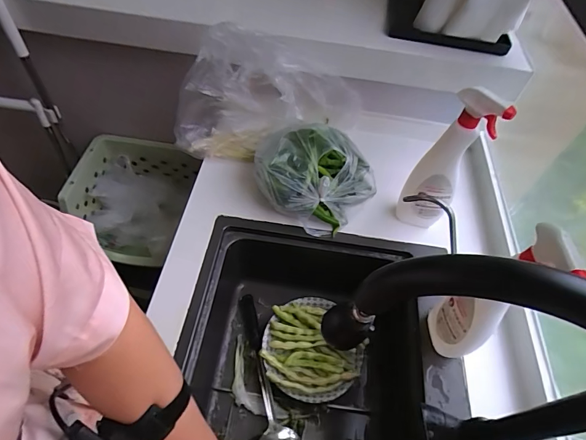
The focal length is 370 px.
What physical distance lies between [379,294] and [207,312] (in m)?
0.435

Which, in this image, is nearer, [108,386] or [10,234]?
[10,234]

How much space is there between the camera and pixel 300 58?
662mm

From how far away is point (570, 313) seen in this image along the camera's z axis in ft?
0.685

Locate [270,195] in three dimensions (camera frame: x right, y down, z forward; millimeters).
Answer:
(-42, -46, 711)

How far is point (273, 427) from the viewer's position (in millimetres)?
683

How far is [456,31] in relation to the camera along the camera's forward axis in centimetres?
72.5

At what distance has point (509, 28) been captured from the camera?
0.738 meters

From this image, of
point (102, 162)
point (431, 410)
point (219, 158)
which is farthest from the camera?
point (102, 162)

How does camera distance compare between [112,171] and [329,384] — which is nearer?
[329,384]

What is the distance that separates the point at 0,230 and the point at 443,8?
33.62 inches

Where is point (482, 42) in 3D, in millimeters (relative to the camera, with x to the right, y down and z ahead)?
(370, -345, 714)

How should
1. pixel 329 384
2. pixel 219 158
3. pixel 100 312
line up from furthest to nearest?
pixel 219 158 → pixel 329 384 → pixel 100 312

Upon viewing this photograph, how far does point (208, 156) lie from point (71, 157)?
1.476 feet

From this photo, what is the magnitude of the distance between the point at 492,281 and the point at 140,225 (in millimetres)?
1005

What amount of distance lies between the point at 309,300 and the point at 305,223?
0.180m

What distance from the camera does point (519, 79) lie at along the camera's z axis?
0.725 m

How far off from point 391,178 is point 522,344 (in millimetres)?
488

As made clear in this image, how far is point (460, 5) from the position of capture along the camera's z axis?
0.735 m

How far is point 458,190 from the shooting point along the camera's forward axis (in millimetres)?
1069

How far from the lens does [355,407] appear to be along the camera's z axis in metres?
0.736

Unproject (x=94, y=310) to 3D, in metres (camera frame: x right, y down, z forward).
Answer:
(-0.157, 0.072, 0.299)

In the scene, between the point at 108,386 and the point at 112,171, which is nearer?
the point at 108,386
